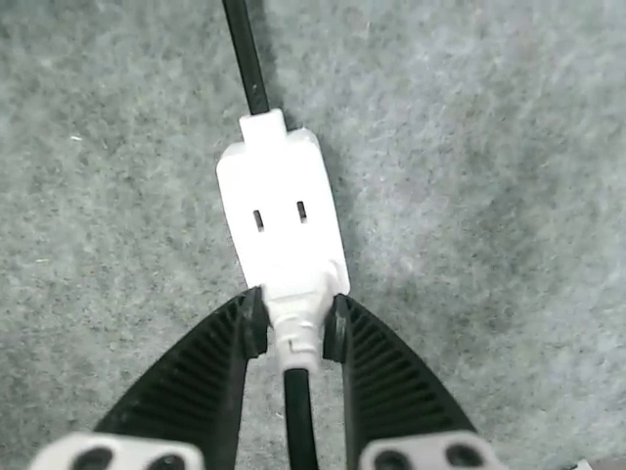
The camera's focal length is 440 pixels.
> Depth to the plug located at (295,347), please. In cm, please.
Somewhere near 11.8cm.
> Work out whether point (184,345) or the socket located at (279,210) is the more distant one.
My answer is the socket located at (279,210).
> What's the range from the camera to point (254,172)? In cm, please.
Roughly 12.4cm.
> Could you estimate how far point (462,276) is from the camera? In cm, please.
Maybe 17.1cm.
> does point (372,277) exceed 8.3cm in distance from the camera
yes
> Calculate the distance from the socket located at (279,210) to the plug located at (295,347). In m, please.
Somewhere around 0.039m.
